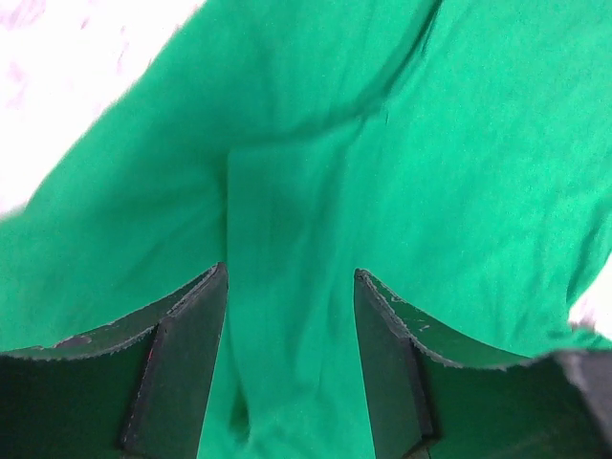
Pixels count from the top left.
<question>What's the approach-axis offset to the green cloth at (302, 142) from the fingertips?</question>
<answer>80 millimeters forward.</answer>
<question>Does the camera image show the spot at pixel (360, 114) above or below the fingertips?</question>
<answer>In the camera image, the spot at pixel (360, 114) is above the fingertips.</answer>
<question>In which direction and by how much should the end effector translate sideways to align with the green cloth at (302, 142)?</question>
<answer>Should be 4 millimeters to the right.</answer>
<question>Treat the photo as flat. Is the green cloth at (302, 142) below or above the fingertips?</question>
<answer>The green cloth at (302, 142) appears above the fingertips in the photo.</answer>
